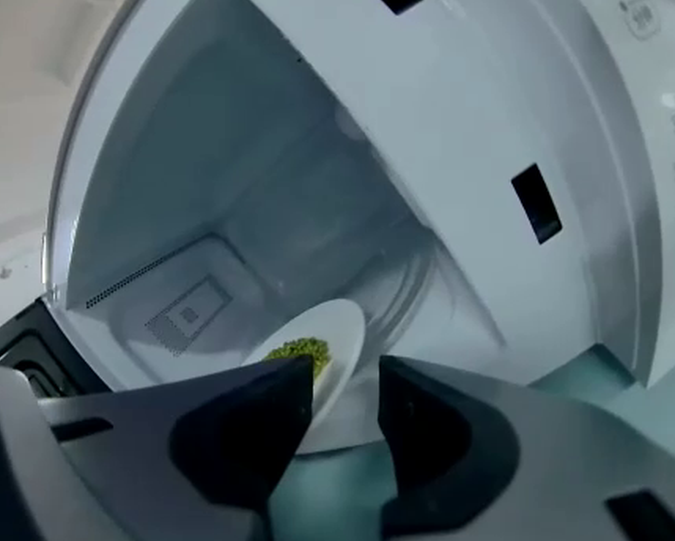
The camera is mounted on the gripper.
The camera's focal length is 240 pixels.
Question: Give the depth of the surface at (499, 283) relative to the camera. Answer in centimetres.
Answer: approximately 7.1 cm

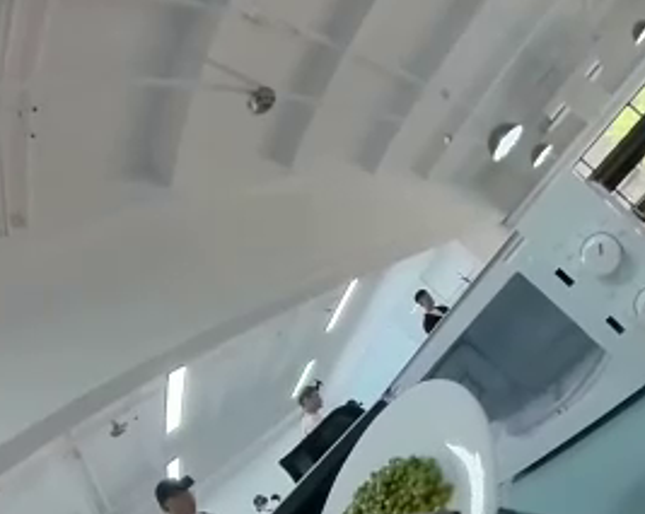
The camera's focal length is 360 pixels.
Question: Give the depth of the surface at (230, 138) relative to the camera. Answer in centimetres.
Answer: approximately 351.0 cm

